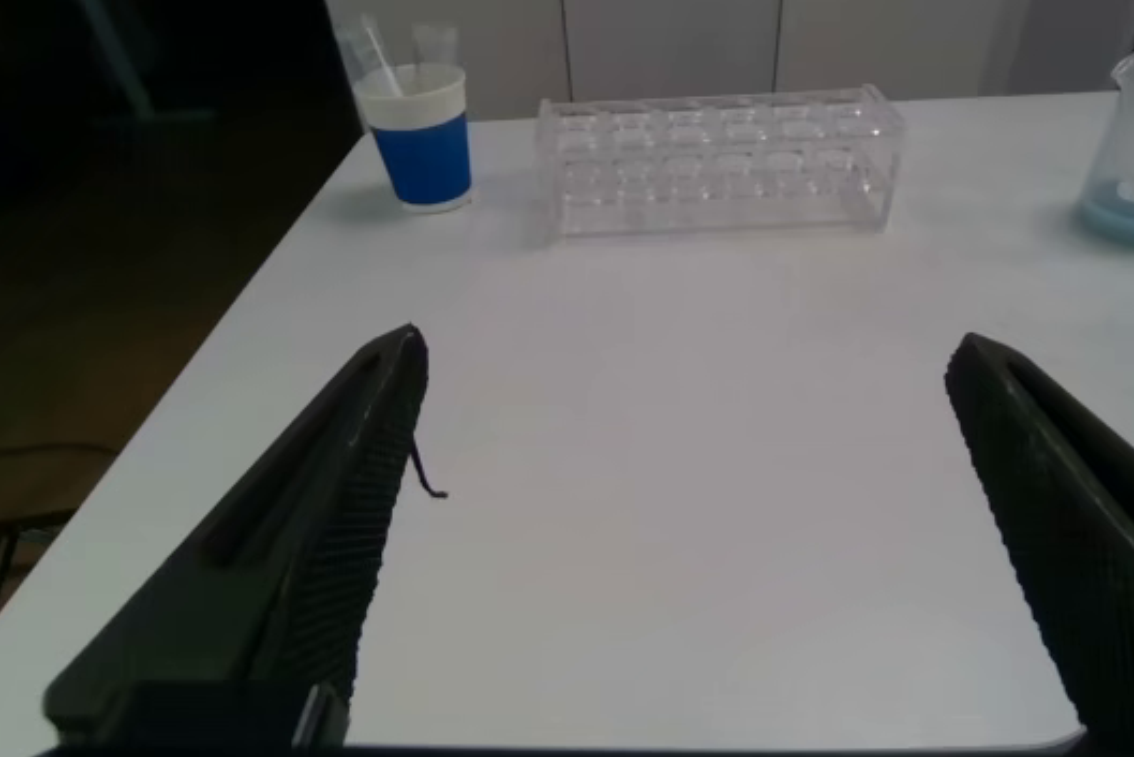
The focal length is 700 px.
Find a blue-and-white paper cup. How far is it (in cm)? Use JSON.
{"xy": [416, 121], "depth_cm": 48.1}
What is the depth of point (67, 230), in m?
2.275
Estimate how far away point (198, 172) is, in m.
2.564
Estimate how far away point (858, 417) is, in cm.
34.5
